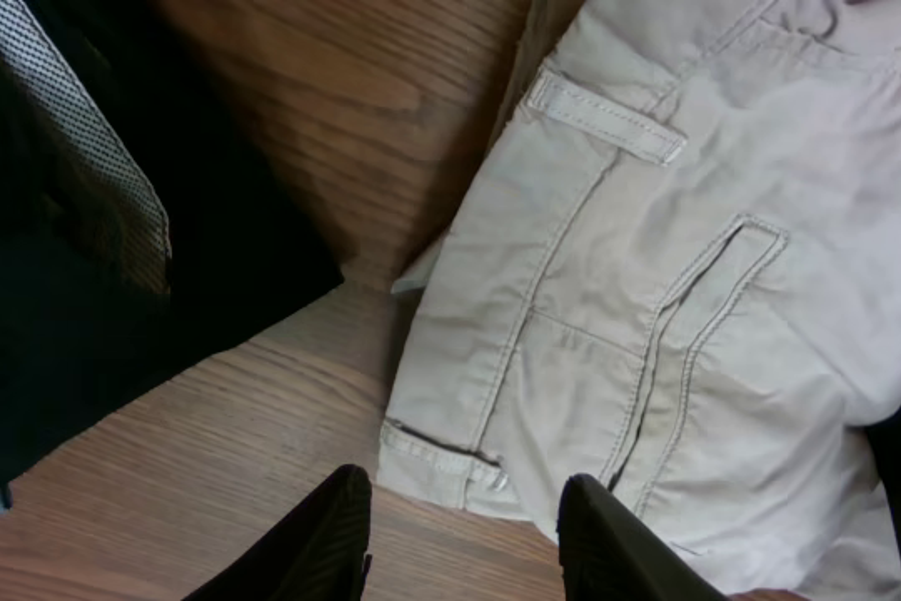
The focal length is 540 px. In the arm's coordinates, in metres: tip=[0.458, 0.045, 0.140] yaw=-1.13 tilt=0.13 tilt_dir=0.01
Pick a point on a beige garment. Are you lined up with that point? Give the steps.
Beige garment: at (718, 284)
Where the gripper would land: (450, 297)
Gap right in the picture ~ 0.101 m
Gap up in the picture ~ 0.004 m
Picture right, in the arm's axes = (cos(yaw), sin(yaw)) = (cos(-1.13), sin(-1.13)) = (0.427, -0.904)
Picture up, in the arm's axes = (-sin(yaw), cos(yaw)) = (0.904, 0.427)
Move = gap right * picture right + gap up * picture up = 0.101 * (0.427, -0.904) + 0.004 * (0.904, 0.427) = (0.047, -0.090) m
Target = tip + move = (0.458, 0.045) + (0.047, -0.090) = (0.505, -0.045) m
Distance to move = sqrt(0.047**2 + (-0.090)**2) = 0.102 m
Lined up (within 0.02 m)? 0.102 >= 0.02, so no
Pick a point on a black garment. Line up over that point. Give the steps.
Black garment: at (57, 341)
Where the gripper would land: (450, 297)
Gap right in the picture ~ -0.127 m
Gap up in the picture ~ -0.006 m
Picture right, in the arm's axes = (cos(yaw), sin(yaw)) = (cos(-1.13), sin(-1.13)) = (0.427, -0.904)
Picture up, in the arm's axes = (-sin(yaw), cos(yaw)) = (0.904, 0.427)
Move = gap right * picture right + gap up * picture up = -0.127 * (0.427, -0.904) + (-0.006) * (0.904, 0.427) = (-0.060, 0.112) m
Target = tip + move = (0.458, 0.045) + (-0.060, 0.112) = (0.398, 0.157) m
Distance to move = sqrt((-0.060)**2 + 0.112**2) = 0.127 m
Lined up to begin with (within 0.02 m)? 0.127 >= 0.02, so no
